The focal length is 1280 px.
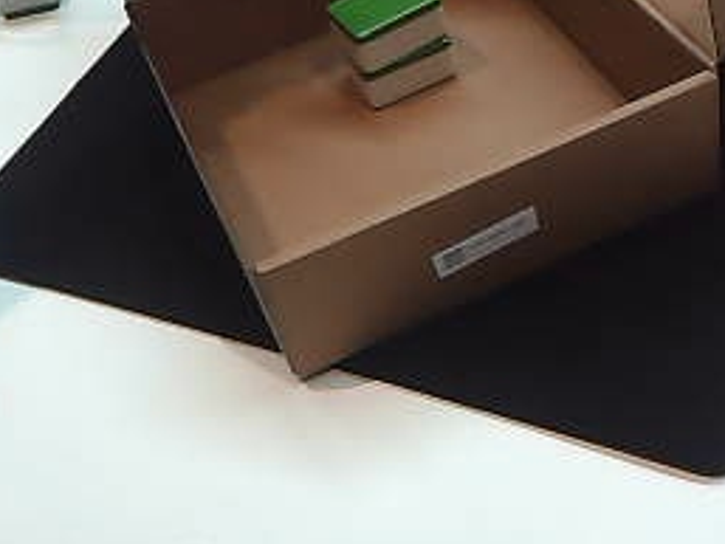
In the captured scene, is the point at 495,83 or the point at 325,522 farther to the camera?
the point at 495,83

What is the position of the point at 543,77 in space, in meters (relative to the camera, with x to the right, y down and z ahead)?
(0.081, -0.087, 0.570)

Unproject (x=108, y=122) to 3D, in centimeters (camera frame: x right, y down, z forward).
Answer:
(-12.4, -7.3, 62.0)

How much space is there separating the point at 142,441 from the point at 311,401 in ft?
0.215

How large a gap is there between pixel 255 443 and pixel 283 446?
11 millimetres

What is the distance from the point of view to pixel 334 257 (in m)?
0.445

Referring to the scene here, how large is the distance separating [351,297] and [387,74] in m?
0.141

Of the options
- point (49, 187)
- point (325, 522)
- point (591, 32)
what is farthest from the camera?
point (49, 187)

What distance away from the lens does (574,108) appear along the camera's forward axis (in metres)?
0.554

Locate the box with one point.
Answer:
[557,133]

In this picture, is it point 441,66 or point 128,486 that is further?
point 441,66

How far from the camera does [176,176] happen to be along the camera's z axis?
58.3cm

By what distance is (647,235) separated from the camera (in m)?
0.499

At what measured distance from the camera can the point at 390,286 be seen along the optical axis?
1.538ft

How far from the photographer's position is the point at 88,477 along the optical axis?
0.483 m

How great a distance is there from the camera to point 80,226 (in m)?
0.574

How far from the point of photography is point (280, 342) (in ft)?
1.545
